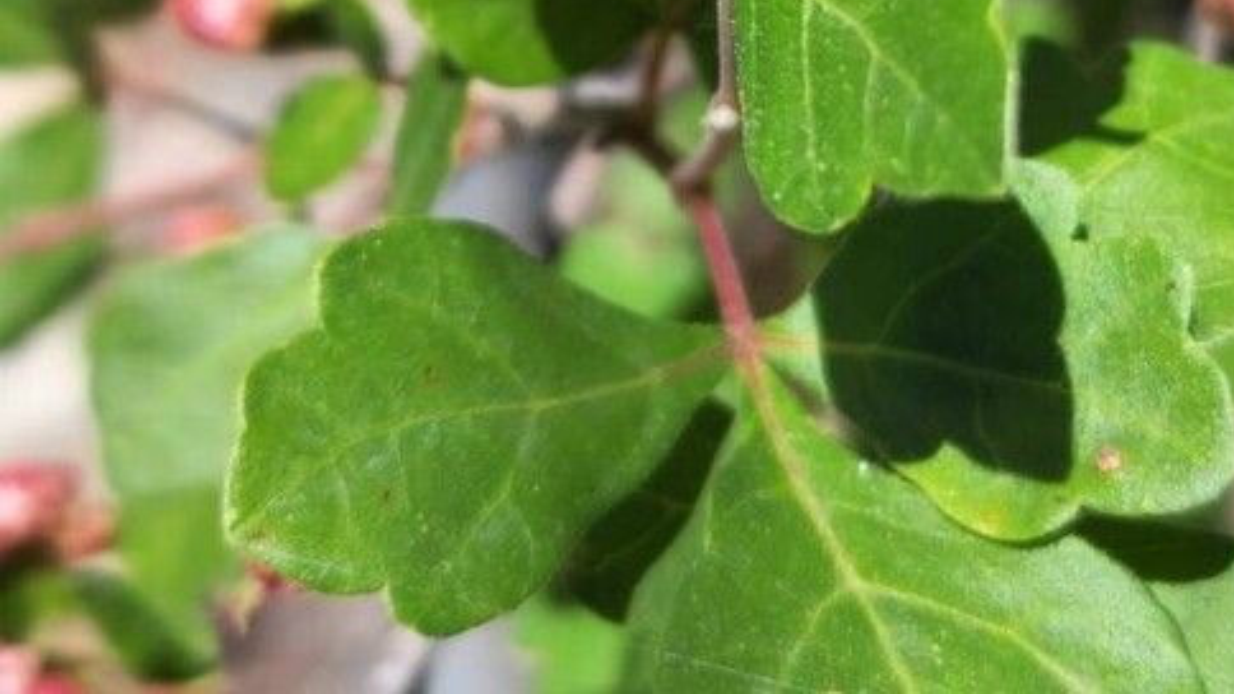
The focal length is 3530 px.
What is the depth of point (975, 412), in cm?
14.0
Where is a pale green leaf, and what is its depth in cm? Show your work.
Location: (878, 590)
Endpoints: (669, 554), (1179, 641)
Apparent size = √((1179 − 669)² + (641 − 554)²) = 517 px
Physical size ≈ 2.0 cm
Depth = focal length × physical size ÷ apparent size = 3530 × 2.0 ÷ 517 = 13.7 cm
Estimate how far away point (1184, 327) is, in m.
0.14
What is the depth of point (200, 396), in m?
0.18
